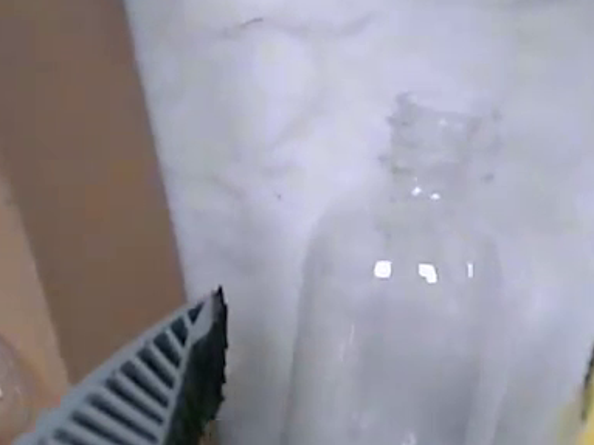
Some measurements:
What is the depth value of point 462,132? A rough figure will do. 14 cm
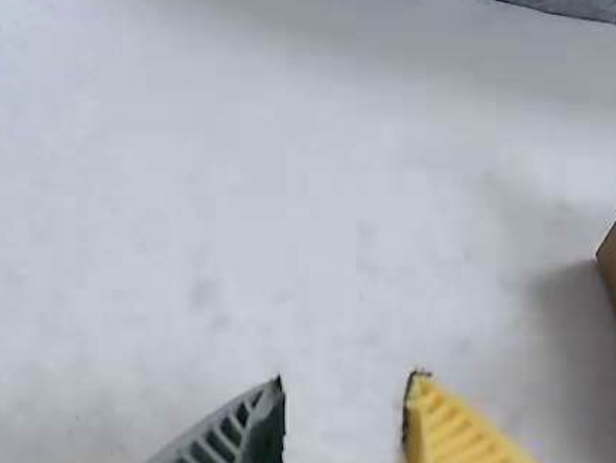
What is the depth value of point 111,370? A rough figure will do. 21 cm
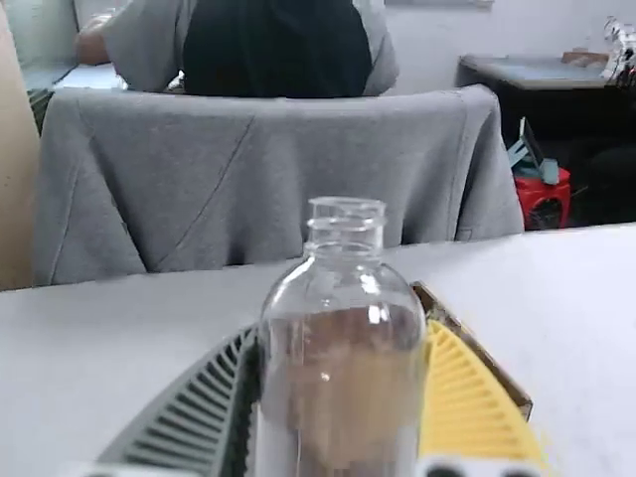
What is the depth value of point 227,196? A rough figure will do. 47 cm
